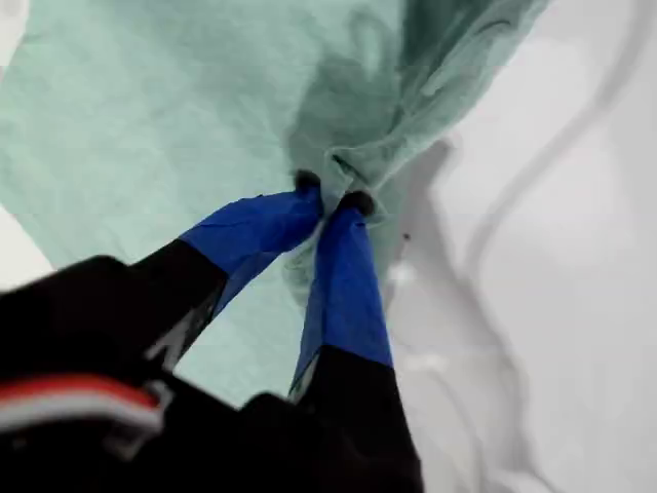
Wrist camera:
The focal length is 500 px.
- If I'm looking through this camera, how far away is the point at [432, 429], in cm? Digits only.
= 31.4
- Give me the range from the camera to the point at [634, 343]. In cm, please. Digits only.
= 24.7
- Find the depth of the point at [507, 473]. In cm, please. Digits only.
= 29.8
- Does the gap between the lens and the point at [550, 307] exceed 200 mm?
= yes
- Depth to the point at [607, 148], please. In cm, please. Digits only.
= 22.9
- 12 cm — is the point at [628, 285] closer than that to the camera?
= no
